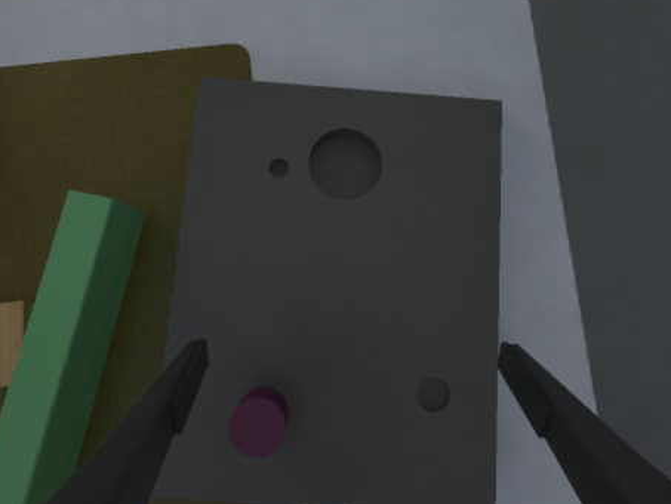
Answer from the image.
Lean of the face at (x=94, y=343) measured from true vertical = 0°
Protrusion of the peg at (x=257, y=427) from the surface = 2 cm
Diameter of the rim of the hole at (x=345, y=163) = 4 cm
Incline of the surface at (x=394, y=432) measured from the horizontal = 0°
